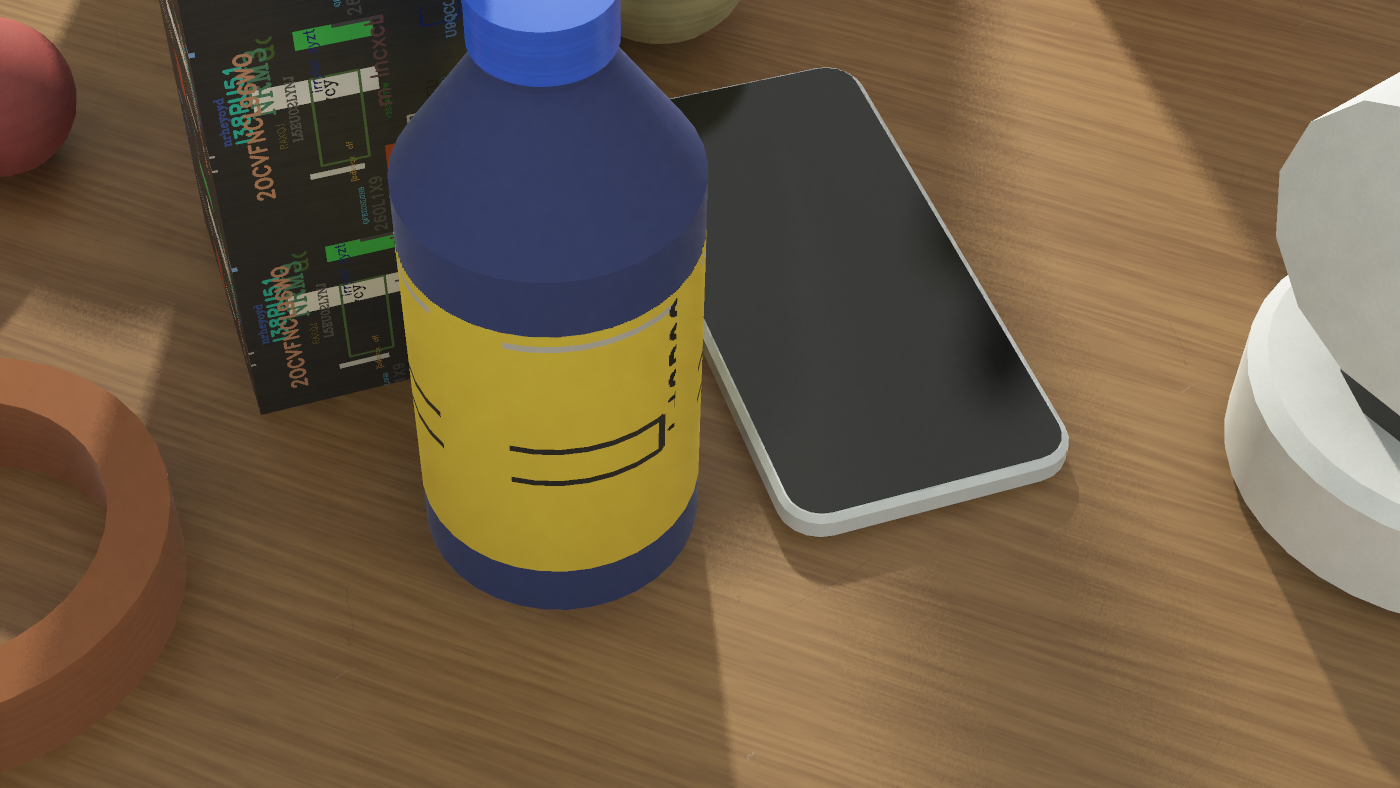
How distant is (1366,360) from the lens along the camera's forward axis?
0.469 m

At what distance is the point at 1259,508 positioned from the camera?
1.680ft

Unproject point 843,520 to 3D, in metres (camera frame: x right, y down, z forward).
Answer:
(0.034, 0.030, 0.508)

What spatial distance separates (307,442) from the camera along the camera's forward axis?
52.9 centimetres

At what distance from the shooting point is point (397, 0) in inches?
17.93

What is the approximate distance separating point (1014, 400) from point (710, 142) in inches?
4.73

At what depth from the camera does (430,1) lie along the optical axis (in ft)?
1.504

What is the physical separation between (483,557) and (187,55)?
129 mm

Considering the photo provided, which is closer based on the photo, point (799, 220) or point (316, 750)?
point (316, 750)

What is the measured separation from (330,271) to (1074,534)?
0.189 meters

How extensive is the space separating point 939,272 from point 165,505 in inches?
8.17

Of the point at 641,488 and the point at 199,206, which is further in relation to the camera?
the point at 199,206

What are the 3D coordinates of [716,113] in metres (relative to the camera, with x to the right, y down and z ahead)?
(0.005, -0.079, 0.601)

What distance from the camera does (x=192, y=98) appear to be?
47.7 cm

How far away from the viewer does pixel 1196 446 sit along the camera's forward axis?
21.05 inches

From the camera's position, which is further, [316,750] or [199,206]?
[199,206]

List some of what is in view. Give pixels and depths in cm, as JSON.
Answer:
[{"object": "phone", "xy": [852, 316], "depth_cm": 55.0}]

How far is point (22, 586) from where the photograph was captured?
0.498 meters
